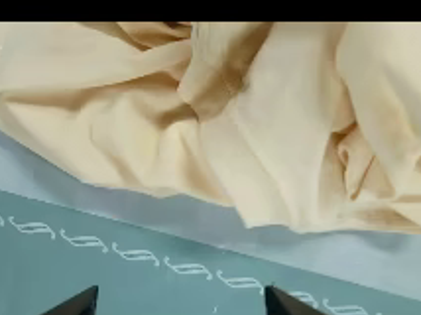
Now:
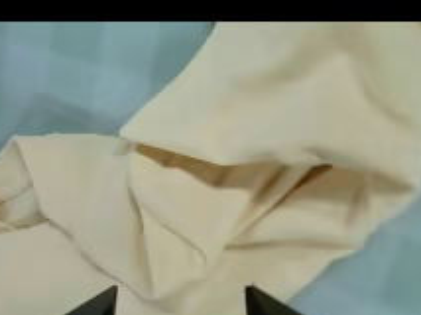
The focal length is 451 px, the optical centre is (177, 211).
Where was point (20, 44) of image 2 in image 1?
out of view
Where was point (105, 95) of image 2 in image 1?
out of view
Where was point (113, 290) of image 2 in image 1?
on the gripper
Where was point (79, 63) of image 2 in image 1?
out of view
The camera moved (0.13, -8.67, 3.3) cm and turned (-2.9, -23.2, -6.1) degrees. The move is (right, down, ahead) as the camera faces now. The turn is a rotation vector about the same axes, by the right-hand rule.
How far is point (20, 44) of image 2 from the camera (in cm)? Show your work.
Match in image 1: out of view, so can't triangulate
Depth by eye ≈ 31.8 cm
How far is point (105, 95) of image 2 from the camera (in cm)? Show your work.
Match in image 1: out of view, so can't triangulate
Depth by eye ≈ 29.5 cm
